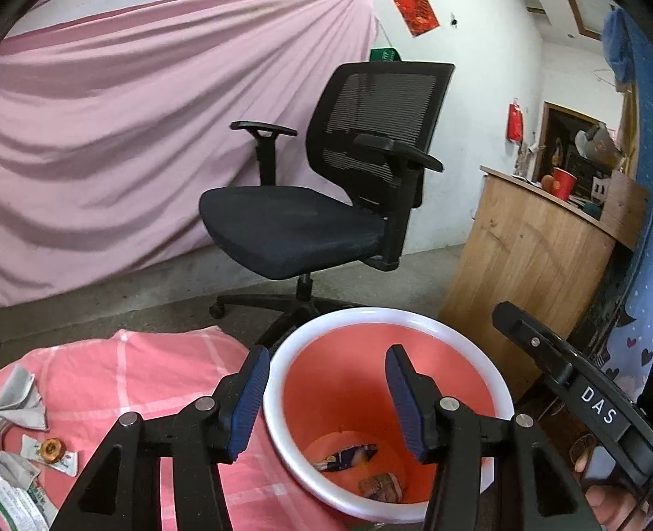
Query: Along the optical axis, what's the offset from the pink checked cloth at <156, 373> to the wooden counter at <530, 267>?
Result: About 34.0 centimeters
Query: How far off is the pink sheet at <125, 139> from whoever took this picture?
Result: About 59.9 centimeters
Query: What's the distance from my viewpoint to the point at <461, 306>?
Result: About 72.9 centimeters
Query: what is distance between the pink checked cloth at <156, 373> and the wooden counter at <530, 267>
Result: About 76.9 centimeters
Query: Tell me how far into the scene the point at <452, 103> sits, measured from the camera.
Result: About 140.5 centimeters
Query: What is the depth value of the point at <125, 164>?
Result: About 63.8 centimeters
Query: I'm wondering how far the point at <125, 164> is from the pink sheet at <125, 139>.
Result: About 8.1 centimeters
